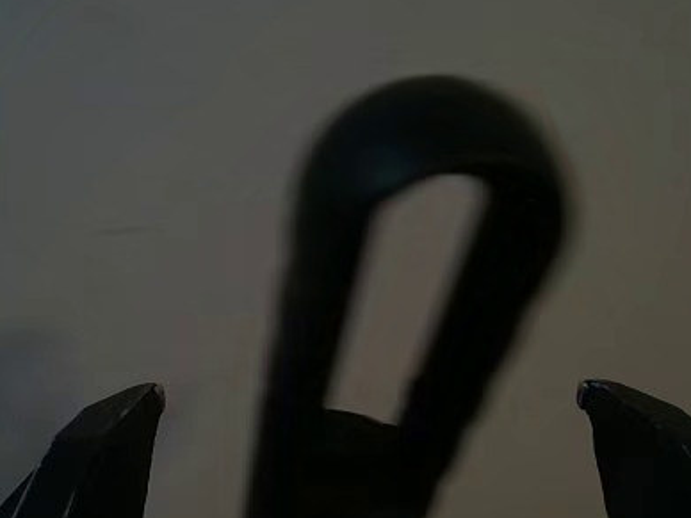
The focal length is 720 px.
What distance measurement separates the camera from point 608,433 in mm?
108

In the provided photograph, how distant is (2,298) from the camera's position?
0.248m

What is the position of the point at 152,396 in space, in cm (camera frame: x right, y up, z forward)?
(-2.9, -2.1, 10.7)

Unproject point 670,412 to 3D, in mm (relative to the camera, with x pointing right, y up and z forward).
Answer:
(45, -21, 101)

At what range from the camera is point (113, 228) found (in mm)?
235

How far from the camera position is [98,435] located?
0.088m

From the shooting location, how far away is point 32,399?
0.914ft

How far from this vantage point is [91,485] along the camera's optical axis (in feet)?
0.266

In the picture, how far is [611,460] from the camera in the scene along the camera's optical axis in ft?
0.349

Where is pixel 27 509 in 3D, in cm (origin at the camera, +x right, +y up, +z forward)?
(-3.5, -2.8, 7.7)

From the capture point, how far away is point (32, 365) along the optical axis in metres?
0.269

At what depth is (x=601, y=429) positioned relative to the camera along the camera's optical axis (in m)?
0.110
